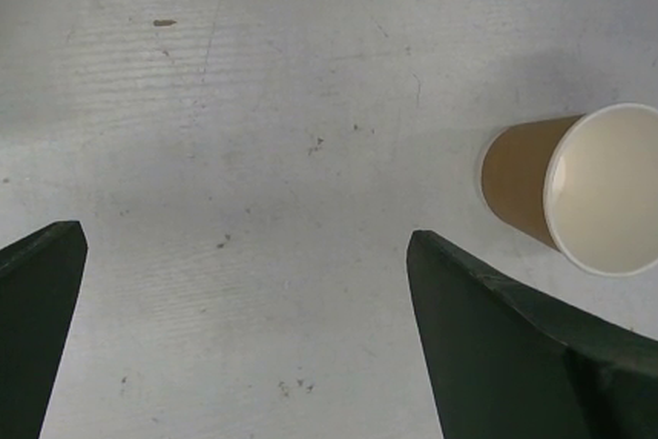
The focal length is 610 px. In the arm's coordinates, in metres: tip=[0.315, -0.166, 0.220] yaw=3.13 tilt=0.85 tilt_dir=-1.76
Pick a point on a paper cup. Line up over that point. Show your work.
Paper cup: at (602, 183)
Going straight down, the gripper lands at: (188, 180)
Gap right in the image ≈ 0.251 m
Gap up in the image ≈ -0.001 m
Image right, in the arm's axes = (cos(yaw), sin(yaw)) = (cos(3.13), sin(3.13)) = (-1.000, 0.012)
Image up, in the arm's axes = (-sin(yaw), cos(yaw)) = (-0.012, -1.000)
Move = gap right × image right + gap up × image up = 0.251 × (-1.000, 0.012) + (-0.001) × (-0.012, -1.000) = (-0.251, 0.004) m
New position = tip + move = (0.315, -0.166) + (-0.251, 0.004) = (0.064, -0.162) m
Distance to move = √((-0.251)² + 0.004²) = 0.251 m
Lined up before moving (within 0.02 m)? 0.251 ≥ 0.02, so no
